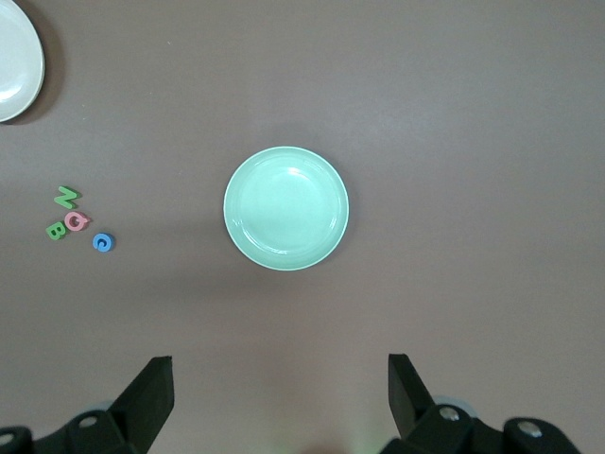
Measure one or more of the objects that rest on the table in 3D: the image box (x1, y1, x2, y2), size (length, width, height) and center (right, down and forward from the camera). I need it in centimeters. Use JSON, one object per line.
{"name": "mint green plate", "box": [224, 147, 349, 271], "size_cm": [19.3, 19.2, 2.0], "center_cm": [-2.6, -2.9, 59.4]}

